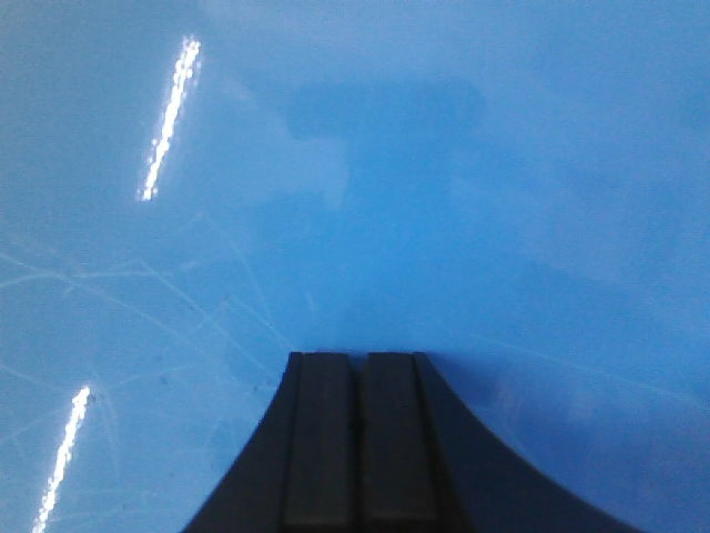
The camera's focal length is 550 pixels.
Tell me the distance from the camera to pixel x=241, y=382. (Unit: centimeters) Leave out the unit. -> 12.1
What's the camera's distance to pixel x=193, y=396? (Unit: centimeters) Leave out the unit. -> 12.2
What's the depth to pixel x=677, y=425? (Unit: centimeters) Leave out the unit. -> 11.8
Let me know the depth of pixel x=21, y=298. (Unit: centimeters) Leave out the unit. -> 11.9
Is pixel x=371, y=237 out past 18 cm from the camera? -> No.
Pixel x=484, y=202 — depth? (Unit: centimeters) Leave out the unit. -> 11.1
depth from camera for pixel x=367, y=241
(Unit: centimeters) Leave out the unit. -> 11.4
How much is the distance from pixel x=241, y=382 to pixel x=484, y=202? (Unit: centimeters) Leave out the unit. -> 6.5
